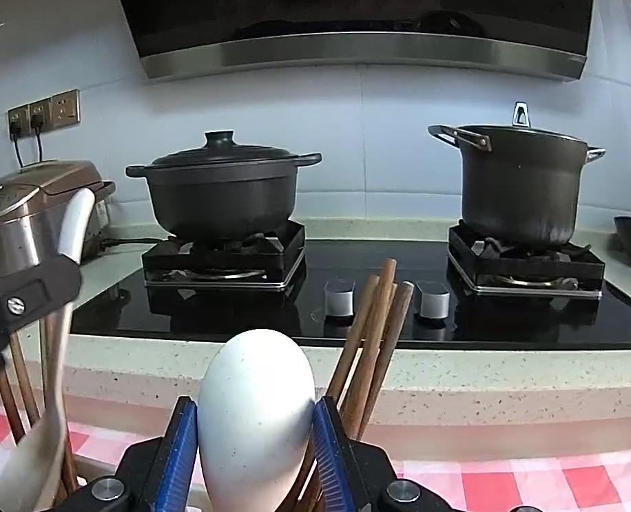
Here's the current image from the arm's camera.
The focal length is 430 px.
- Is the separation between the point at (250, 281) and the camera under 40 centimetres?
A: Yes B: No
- B
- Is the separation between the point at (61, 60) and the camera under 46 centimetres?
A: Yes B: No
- B
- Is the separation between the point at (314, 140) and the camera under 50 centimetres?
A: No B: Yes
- A
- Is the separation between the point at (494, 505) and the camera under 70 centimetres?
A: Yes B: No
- A
